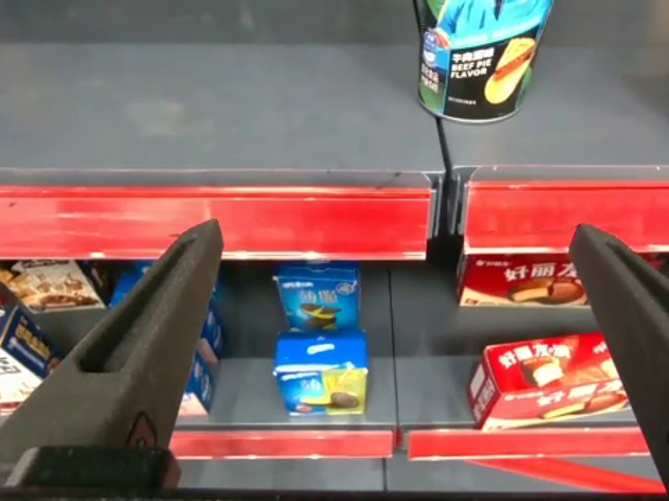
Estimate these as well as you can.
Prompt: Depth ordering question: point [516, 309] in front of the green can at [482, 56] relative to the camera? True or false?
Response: False.

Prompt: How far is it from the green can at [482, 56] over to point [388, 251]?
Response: 11.4 cm.

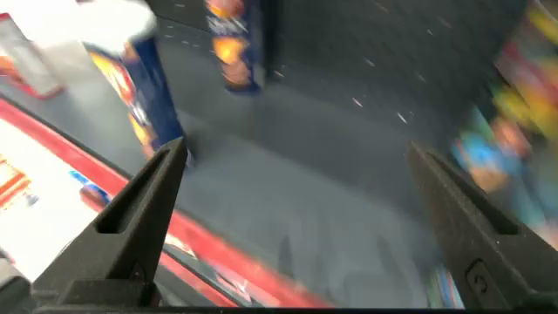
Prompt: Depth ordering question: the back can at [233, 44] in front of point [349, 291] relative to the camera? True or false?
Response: False.

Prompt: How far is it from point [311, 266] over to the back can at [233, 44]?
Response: 33.0 cm.

